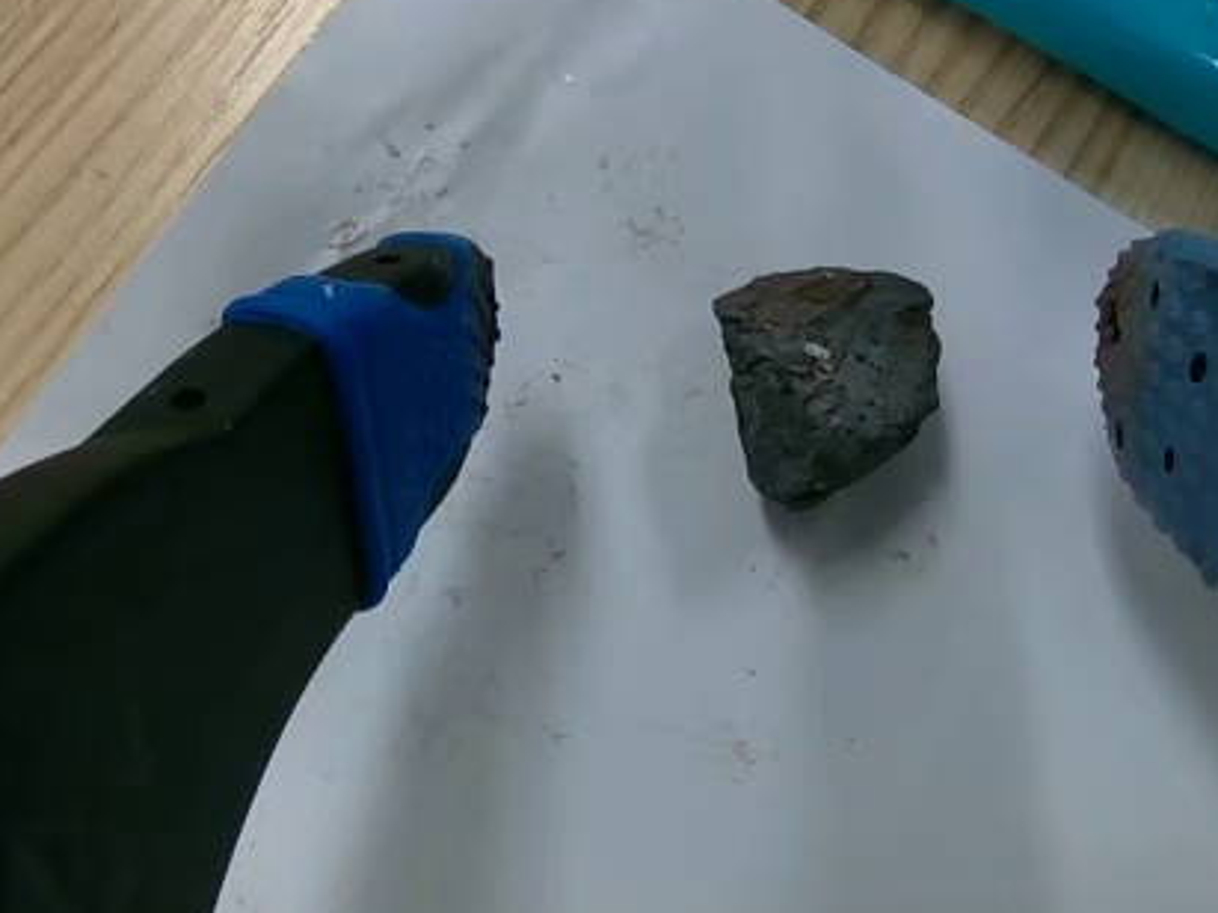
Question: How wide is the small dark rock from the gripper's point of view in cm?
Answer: 2.2

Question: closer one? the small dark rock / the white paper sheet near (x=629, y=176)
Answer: small dark rock

